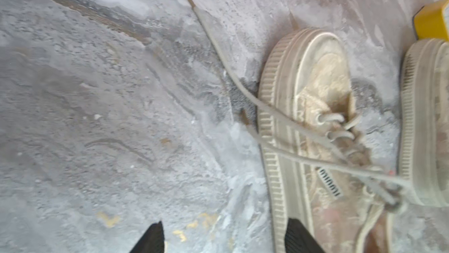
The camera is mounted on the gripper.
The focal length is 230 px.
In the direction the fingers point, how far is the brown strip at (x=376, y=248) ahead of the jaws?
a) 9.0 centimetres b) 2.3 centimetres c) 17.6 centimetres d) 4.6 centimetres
d
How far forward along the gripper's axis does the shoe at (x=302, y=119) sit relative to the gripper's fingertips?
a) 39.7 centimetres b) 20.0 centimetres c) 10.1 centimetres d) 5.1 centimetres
c
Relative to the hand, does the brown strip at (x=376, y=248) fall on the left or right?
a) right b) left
a
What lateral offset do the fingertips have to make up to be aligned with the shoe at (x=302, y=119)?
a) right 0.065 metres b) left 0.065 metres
a
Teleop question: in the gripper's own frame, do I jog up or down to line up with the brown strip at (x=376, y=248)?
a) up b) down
b
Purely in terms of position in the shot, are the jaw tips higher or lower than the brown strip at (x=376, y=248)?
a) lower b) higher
b
